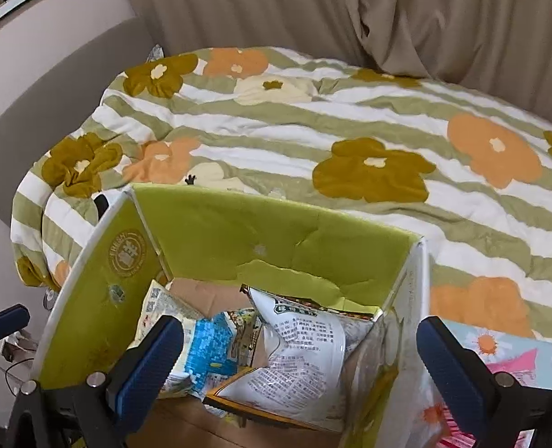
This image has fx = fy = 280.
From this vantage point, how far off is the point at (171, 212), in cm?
23.6 centimetres

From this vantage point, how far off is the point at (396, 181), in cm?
54.0 centimetres

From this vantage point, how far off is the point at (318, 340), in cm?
16.5 centimetres

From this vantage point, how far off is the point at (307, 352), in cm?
16.2 centimetres

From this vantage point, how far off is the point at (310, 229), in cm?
19.9 centimetres

